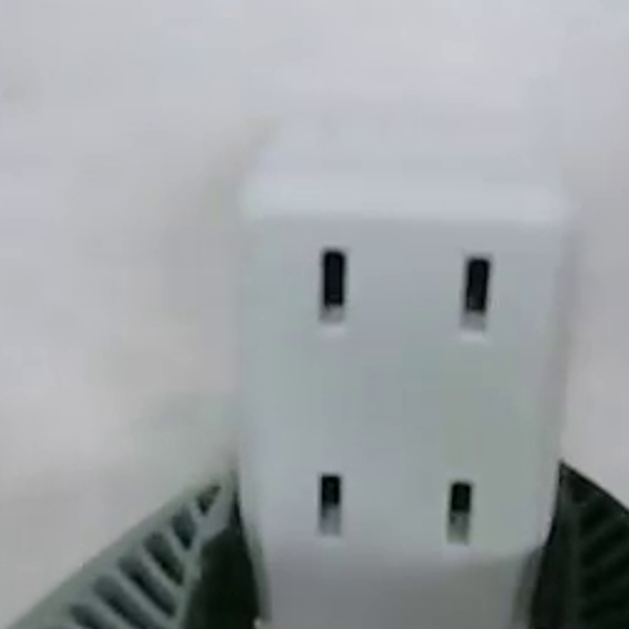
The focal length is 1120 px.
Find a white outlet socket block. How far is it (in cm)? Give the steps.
Location: (408, 245)
Opposite edges: (243, 390), (560, 393)
Apparent span = sqrt((560 - 243)^2 + (393 - 390)^2) = 317 px
True span ≈ 2.9 cm
Depth = focal length * true span / apparent span = 1120 * 2.9 / 317 = 10.2 cm
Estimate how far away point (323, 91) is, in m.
0.114
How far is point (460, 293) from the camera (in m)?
0.098
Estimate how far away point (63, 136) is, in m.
0.117
